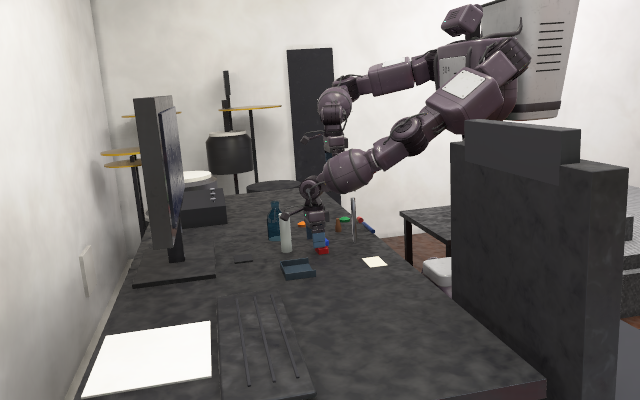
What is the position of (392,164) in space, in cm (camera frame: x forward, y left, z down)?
(161.1, -22.0, -10.8)

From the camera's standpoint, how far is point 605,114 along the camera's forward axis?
15.220 ft

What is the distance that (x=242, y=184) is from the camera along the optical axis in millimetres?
4100

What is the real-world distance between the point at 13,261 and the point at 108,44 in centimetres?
232.5

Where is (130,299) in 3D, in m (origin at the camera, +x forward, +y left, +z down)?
(1.464, 0.522, 0.274)

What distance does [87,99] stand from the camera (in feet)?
10.633

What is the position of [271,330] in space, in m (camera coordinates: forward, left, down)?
(1.188, 0.108, 0.292)

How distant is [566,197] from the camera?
92.4cm

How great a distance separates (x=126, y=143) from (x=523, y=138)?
3371 millimetres

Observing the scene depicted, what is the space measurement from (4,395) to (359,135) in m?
3.085

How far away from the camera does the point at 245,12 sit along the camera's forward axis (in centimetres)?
385.9

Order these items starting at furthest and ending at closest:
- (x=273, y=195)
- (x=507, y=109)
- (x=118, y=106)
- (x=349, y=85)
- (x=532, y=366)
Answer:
(x=118, y=106), (x=273, y=195), (x=349, y=85), (x=507, y=109), (x=532, y=366)

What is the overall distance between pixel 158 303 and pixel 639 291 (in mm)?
2474

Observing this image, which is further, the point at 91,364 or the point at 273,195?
the point at 273,195

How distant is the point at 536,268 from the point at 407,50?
3.399 meters

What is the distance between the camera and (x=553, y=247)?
975mm

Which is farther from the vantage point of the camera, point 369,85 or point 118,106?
point 118,106

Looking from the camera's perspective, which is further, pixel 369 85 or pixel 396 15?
pixel 396 15

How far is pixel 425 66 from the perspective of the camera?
204.1 centimetres

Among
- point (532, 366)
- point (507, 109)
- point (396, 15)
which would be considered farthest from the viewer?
point (396, 15)

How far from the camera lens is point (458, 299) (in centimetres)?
140.0

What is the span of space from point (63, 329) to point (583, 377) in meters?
2.096

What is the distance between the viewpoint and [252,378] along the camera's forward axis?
996 millimetres
